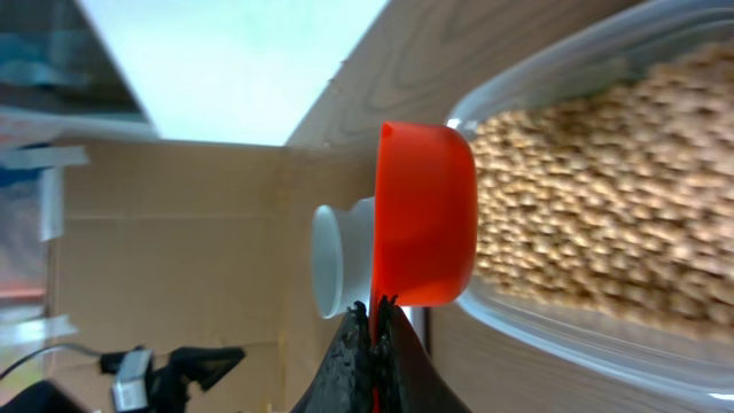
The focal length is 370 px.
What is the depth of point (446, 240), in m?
0.103
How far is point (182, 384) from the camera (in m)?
0.441
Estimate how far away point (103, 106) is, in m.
0.956
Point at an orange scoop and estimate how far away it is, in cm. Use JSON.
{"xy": [427, 176], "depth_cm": 10.5}
